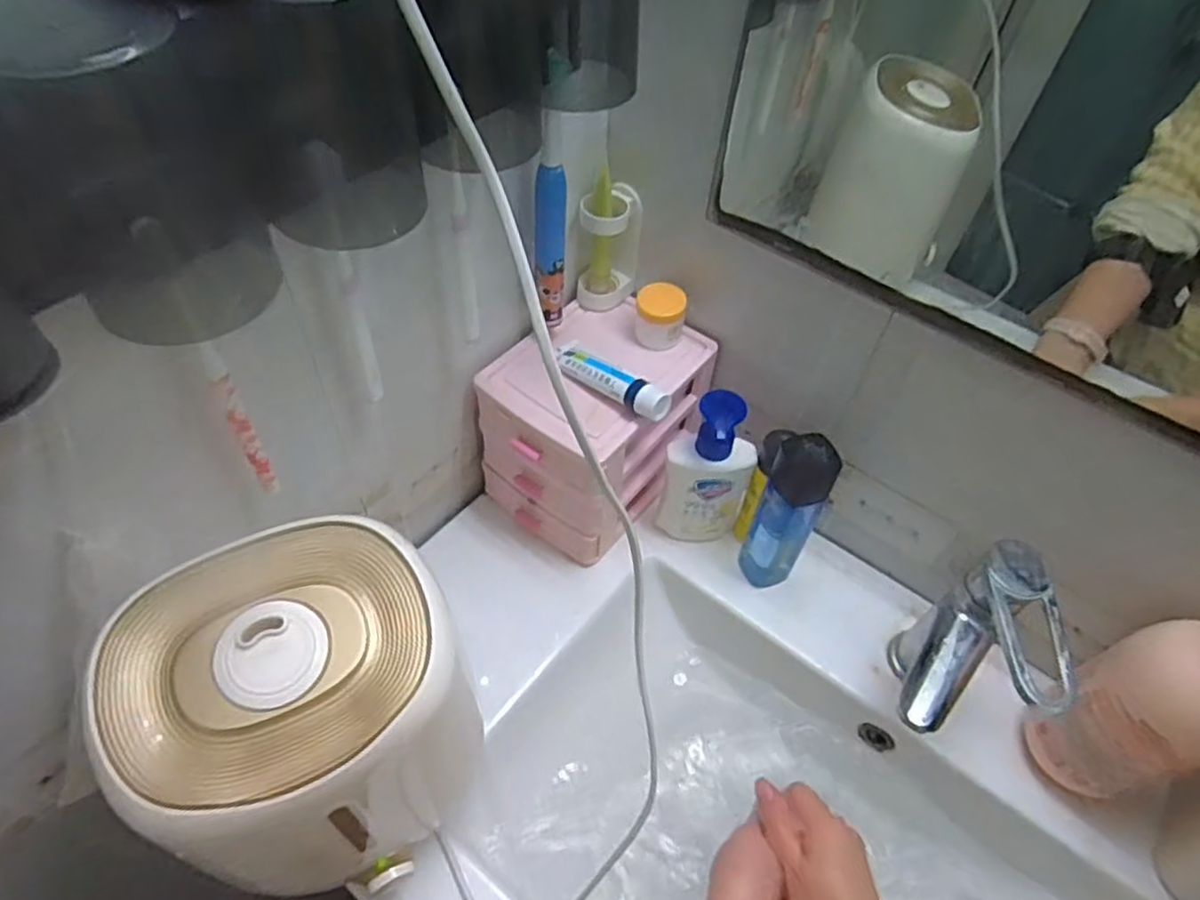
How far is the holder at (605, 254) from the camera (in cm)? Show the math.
Opposite edges: (613, 182), (609, 310)
True size ≈ 10.7 cm
Size in pixels = sqrt((613 - 609)^2 + (310 - 182)^2) = 128 px
Focal length ≈ 710 px
Distance from the camera = focal length * true size / size in pixels = 710 * 10.7 / 128 = 59.4 cm
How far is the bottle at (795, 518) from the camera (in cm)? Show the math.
Opposite edges: (816, 432), (747, 582)
True size ≈ 13.3 cm
Size in pixels = sqrt((816 - 747)^2 + (582 - 432)^2) = 165 px
Distance from the camera = focal length * true size / size in pixels = 710 * 13.3 / 165 = 57.2 cm
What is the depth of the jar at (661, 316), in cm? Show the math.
Opposite edges: (661, 281), (661, 350)
True size ≈ 5.7 cm
Size in pixels = 350 - 281 = 69 px
Distance from the camera = focal length * true size / size in pixels = 710 * 5.7 / 69 = 58.7 cm
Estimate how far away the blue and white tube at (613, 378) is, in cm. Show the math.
Opposite edges: (557, 350), (667, 412)
True size ≈ 9.9 cm
Size in pixels = sqrt((667 - 557)^2 + (412 - 350)^2) = 126 px
Distance from the camera = focal length * true size / size in pixels = 710 * 9.9 / 126 = 55.8 cm
